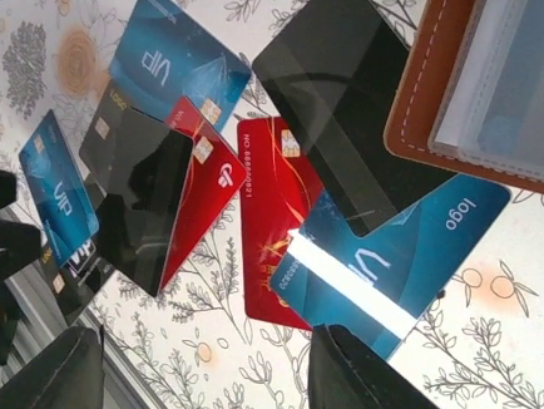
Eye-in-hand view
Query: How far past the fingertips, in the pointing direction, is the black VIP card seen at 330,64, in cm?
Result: 12.7cm.
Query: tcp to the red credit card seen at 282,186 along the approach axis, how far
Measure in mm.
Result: 122mm.
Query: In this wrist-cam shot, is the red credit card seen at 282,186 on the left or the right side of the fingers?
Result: Right.
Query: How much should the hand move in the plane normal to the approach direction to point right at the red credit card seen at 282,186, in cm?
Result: 2.8cm to the right, 3.1cm down.
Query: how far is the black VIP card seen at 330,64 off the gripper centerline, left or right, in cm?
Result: 4.3cm to the right.
